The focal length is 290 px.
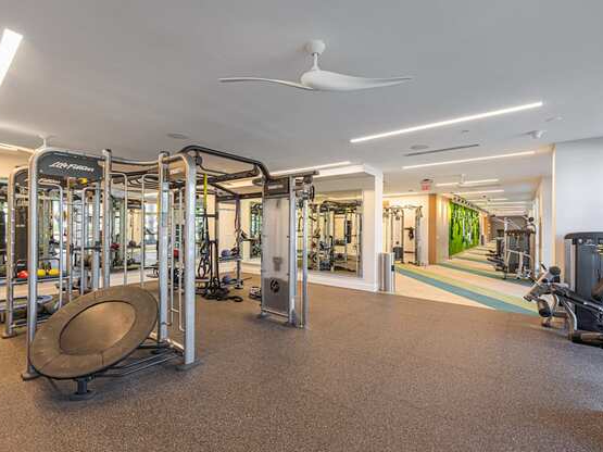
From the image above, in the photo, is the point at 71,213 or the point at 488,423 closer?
the point at 488,423

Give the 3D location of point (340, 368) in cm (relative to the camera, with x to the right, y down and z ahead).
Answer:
(39, 138, 281)

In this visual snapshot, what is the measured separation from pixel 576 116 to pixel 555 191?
4.69 feet

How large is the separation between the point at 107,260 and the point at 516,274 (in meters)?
9.43

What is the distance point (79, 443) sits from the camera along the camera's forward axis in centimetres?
193

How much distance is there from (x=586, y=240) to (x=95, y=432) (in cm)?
563

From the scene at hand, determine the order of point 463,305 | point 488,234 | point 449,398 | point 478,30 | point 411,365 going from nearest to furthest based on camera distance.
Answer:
point 478,30
point 449,398
point 411,365
point 463,305
point 488,234

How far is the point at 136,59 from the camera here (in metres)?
2.43

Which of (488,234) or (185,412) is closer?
(185,412)

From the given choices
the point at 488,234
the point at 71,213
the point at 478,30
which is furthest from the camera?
the point at 488,234

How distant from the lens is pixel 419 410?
7.07ft

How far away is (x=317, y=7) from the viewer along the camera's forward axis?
177 cm

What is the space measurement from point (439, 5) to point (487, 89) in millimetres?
1384

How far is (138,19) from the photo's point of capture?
196cm

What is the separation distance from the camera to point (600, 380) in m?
2.51

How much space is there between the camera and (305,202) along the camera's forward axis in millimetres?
4434

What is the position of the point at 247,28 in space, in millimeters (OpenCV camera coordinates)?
(-356, -1327, 2008)

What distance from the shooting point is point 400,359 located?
9.85 ft

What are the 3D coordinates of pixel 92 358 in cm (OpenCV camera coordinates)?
(-162, 104, 242)

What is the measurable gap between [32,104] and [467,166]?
699 centimetres

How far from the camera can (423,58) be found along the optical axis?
2.26 meters

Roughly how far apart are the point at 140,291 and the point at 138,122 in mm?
2205

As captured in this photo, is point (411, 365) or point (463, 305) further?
point (463, 305)
